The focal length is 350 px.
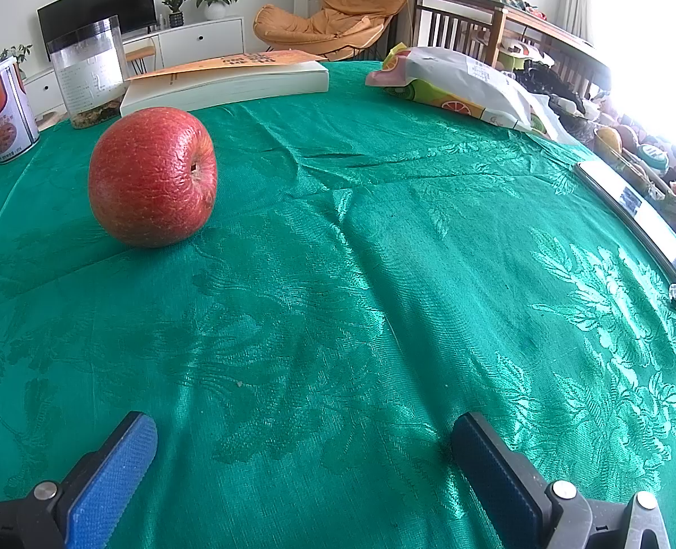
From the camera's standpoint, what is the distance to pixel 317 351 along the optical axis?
0.413 ft

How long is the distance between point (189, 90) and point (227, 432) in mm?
299

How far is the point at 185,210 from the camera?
136mm

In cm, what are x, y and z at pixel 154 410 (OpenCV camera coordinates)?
(-6.4, 4.7, 10.3)

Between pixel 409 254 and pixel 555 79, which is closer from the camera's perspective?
pixel 409 254

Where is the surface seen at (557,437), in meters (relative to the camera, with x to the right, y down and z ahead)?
(0.089, 0.060, 0.107)

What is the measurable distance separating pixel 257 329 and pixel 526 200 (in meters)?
0.20

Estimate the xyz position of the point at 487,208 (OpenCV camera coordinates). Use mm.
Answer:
(93, -43, 201)

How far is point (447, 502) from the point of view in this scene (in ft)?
0.30

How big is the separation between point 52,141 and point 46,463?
35.2 centimetres

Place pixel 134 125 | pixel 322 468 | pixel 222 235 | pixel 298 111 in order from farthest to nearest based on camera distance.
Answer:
pixel 298 111 → pixel 222 235 → pixel 134 125 → pixel 322 468

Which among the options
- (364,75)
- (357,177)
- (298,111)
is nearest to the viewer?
(357,177)

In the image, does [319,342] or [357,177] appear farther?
[357,177]

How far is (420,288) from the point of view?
0.15 m

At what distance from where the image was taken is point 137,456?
82mm

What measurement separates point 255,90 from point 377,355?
282 mm

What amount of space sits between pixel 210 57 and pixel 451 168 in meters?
2.54

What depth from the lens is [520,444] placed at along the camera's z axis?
0.10m

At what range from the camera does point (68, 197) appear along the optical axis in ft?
0.62

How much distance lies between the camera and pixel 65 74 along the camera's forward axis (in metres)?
0.23

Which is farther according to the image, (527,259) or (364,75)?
(364,75)

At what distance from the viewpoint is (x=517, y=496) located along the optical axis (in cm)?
6.3

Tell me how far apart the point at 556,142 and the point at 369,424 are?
32.7 cm
